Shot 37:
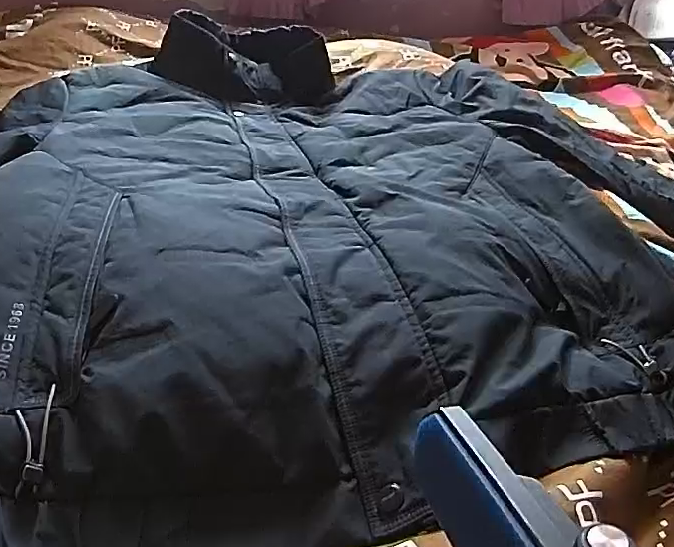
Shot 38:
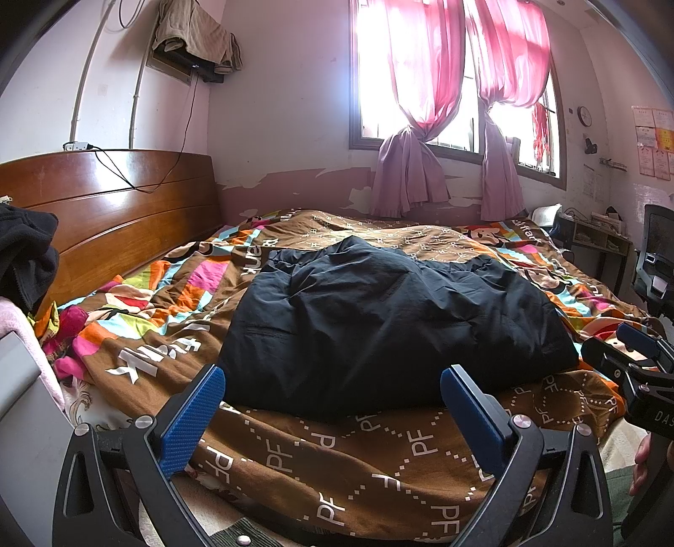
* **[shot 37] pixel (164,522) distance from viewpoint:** 26.6 cm.
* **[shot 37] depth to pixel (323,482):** 29.8 cm.
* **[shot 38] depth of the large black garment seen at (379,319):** 31.3 cm.
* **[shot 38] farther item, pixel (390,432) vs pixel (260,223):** Pixel (260,223).
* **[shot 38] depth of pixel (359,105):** 128.0 cm.
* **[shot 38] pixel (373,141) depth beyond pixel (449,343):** 108.9 cm.
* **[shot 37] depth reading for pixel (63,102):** 59.7 cm.
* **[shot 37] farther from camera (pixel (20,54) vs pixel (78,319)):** Pixel (20,54).
